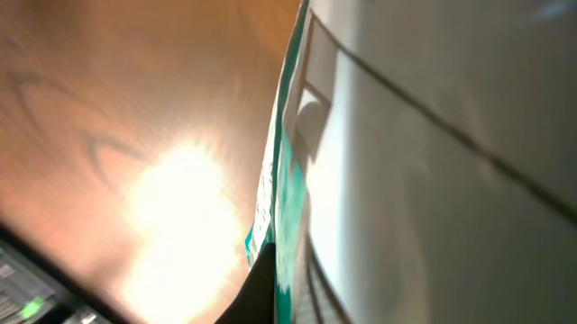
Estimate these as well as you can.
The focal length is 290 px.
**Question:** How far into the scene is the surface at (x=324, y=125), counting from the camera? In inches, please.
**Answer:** 12.7in

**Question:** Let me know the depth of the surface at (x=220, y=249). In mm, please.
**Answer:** 354mm

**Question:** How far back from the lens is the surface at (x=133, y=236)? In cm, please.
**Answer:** 36.2cm

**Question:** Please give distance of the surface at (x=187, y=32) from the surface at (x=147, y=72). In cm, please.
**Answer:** 6.4cm

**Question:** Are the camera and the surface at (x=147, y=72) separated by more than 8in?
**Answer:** yes

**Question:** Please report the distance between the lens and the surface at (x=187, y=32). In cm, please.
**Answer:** 32.2cm

